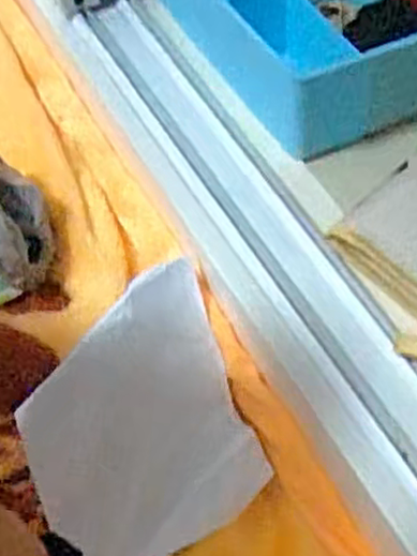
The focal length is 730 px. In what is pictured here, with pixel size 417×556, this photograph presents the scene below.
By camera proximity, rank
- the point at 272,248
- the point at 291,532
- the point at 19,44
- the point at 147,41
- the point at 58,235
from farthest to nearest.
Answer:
the point at 19,44
the point at 147,41
the point at 58,235
the point at 272,248
the point at 291,532

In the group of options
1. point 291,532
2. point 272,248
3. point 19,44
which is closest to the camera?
point 291,532

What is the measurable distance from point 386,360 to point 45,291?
26.6cm

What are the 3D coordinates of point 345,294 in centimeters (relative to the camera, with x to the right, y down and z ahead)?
(8.9, 1.0, 46.6)

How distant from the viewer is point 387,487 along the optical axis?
0.402 m

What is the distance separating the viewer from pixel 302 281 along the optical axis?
482mm

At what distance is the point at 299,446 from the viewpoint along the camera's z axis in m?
0.469

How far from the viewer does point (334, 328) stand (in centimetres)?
45.9

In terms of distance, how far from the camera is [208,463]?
0.477 m

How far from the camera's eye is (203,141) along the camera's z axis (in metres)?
0.571

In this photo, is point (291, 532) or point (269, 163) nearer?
point (291, 532)

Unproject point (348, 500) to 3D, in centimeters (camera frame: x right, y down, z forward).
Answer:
(8.9, 14.2, 44.4)

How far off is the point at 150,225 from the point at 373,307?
200mm

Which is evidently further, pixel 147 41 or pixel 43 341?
pixel 147 41

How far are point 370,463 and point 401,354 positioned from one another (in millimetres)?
72

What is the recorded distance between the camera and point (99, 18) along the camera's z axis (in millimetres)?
662

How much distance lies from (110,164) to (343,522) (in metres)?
0.338

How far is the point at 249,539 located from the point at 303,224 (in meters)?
0.214

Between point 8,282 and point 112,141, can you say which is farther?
point 112,141

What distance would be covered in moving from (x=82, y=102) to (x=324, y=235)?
263mm

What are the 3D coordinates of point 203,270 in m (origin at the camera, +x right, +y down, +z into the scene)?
(-0.003, -0.004, 0.528)

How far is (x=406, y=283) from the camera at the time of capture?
0.456 m

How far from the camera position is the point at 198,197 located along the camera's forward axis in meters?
0.550
